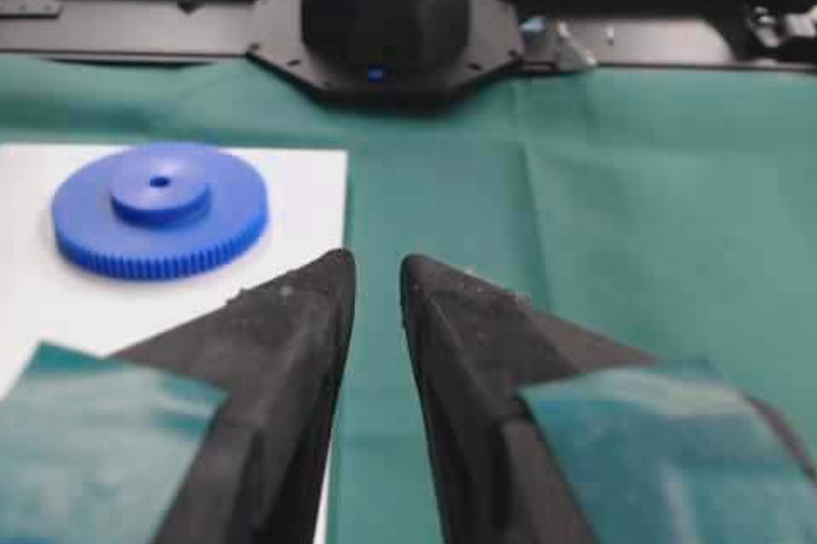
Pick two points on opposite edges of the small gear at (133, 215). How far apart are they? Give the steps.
True size ≈ 11.2 cm
Endpoints: (54, 229), (266, 194)
Size in the image = √((266 − 54)² + (229 − 194)²) = 215 px
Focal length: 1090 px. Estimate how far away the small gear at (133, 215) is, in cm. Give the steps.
Depth = focal length × true size ÷ size in the image = 1090 × 11.2 ÷ 215 = 56.8 cm
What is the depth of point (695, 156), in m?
0.66
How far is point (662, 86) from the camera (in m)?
0.72
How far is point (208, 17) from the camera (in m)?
0.83
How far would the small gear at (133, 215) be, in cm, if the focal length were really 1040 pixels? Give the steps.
Depth = focal length × true size ÷ size in the image = 1040 × 11.2 ÷ 215 = 54.2 cm
